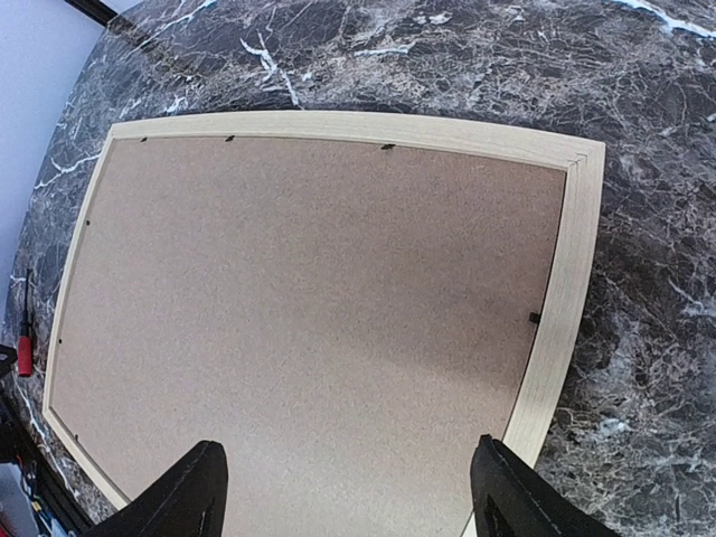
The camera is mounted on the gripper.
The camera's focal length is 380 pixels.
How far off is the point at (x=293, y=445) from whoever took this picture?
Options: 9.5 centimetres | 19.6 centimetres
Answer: 19.6 centimetres
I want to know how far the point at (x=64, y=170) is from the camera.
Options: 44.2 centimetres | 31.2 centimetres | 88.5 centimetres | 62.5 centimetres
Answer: 44.2 centimetres
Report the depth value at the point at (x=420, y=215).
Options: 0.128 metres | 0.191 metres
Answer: 0.191 metres
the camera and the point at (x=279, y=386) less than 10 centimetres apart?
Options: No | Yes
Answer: No
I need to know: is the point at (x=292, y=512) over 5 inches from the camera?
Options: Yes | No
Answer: Yes
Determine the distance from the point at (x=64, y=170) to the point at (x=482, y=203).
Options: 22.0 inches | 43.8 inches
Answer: 22.0 inches
